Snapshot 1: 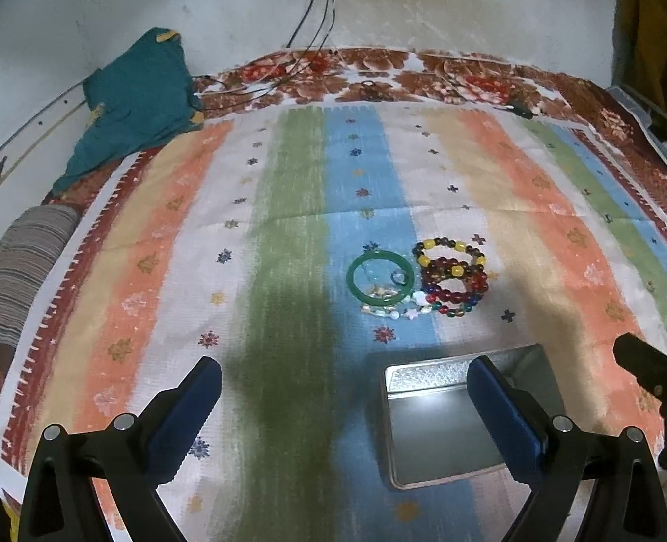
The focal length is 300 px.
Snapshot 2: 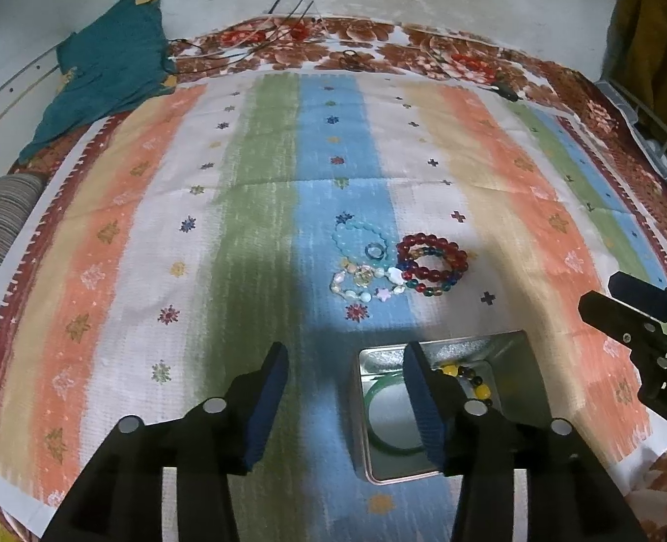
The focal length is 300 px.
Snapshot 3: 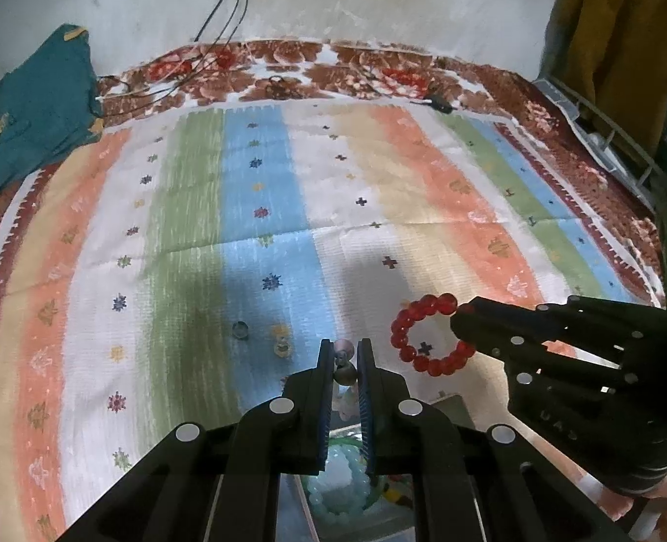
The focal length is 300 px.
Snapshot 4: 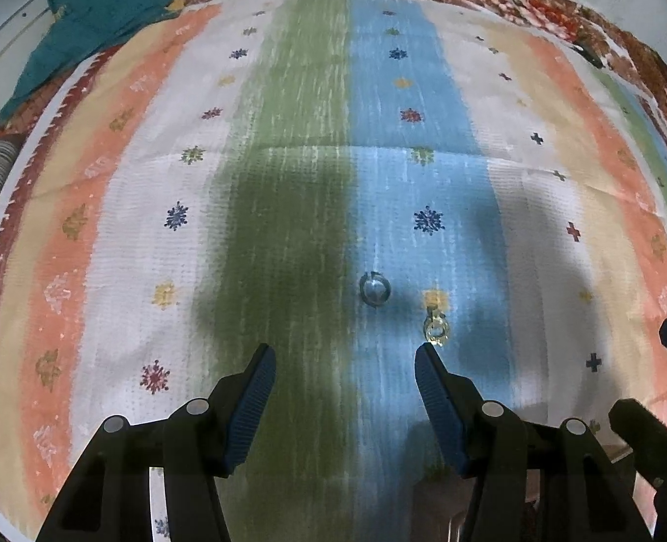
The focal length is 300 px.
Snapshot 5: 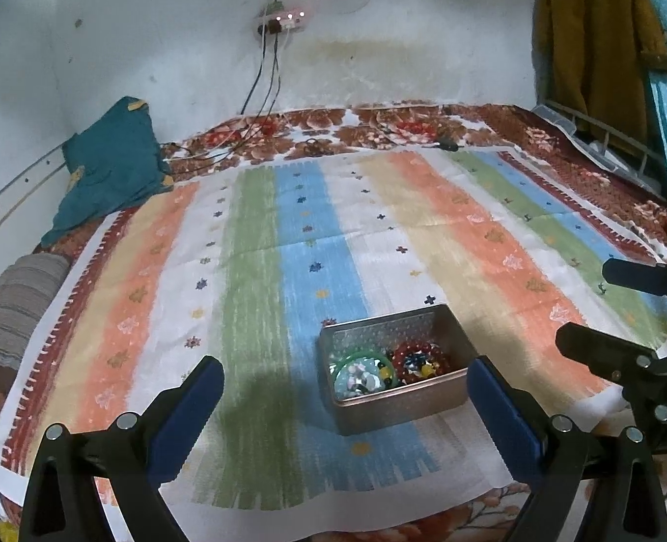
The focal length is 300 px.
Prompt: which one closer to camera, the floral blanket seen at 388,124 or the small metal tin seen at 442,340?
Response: The small metal tin

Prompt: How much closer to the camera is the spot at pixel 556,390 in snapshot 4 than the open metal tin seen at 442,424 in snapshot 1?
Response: 0.064m

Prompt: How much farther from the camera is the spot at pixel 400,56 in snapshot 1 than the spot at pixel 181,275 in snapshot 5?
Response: 0.278m

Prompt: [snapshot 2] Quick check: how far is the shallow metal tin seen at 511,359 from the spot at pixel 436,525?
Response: 0.150m

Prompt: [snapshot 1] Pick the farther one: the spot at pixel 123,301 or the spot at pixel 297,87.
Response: The spot at pixel 297,87

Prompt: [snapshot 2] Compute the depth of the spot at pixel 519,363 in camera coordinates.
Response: 0.205m

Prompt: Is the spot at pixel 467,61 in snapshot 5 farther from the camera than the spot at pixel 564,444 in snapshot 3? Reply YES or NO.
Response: YES

